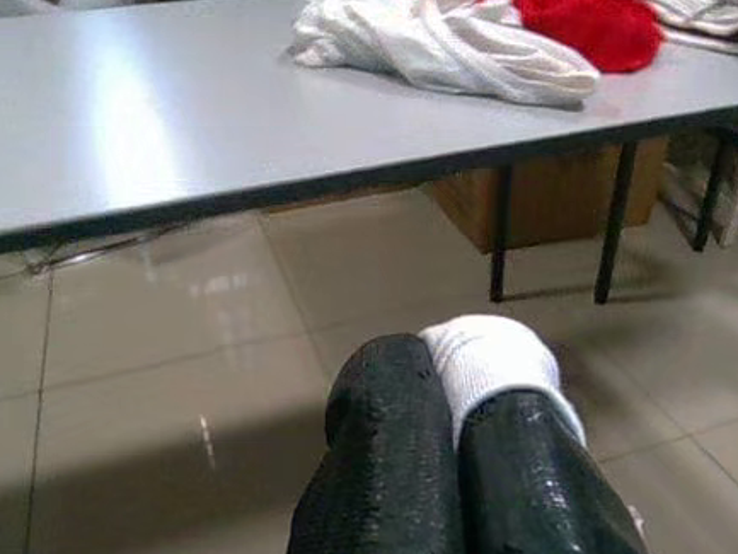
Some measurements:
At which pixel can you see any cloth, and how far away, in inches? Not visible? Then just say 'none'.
(x=490, y=360), 3.2 inches
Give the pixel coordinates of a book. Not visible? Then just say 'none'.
none
